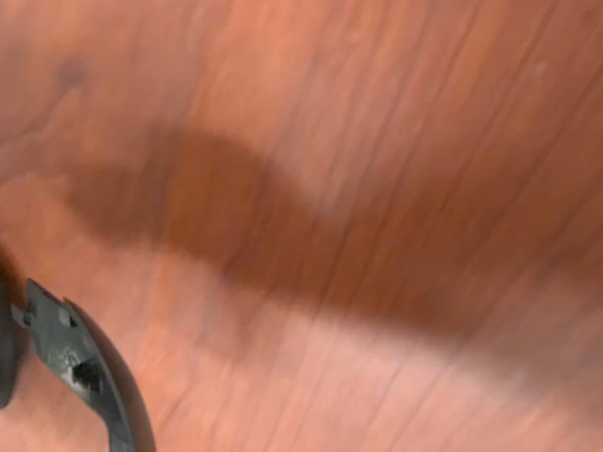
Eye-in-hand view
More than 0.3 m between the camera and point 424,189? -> Nope.
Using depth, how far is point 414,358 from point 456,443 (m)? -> The distance is about 0.020 m.
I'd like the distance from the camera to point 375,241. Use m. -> Looks like 0.112 m.
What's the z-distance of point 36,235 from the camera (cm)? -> Maybe 14.3 cm.
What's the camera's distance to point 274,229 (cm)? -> 11.7 cm or so.
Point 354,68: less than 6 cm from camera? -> Nope.
